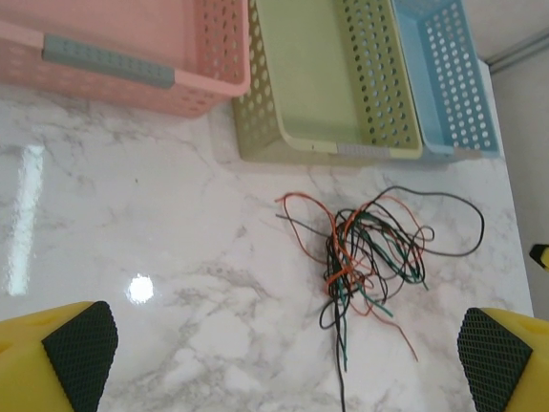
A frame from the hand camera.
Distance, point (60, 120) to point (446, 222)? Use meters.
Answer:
around 0.534 m
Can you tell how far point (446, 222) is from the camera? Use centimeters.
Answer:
around 58.2 cm
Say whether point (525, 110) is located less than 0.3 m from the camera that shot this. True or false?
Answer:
false
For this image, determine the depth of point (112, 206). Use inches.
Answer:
around 11.9 in
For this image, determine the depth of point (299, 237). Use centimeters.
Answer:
around 40.5 cm
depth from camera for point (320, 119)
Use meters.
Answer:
around 0.461 m
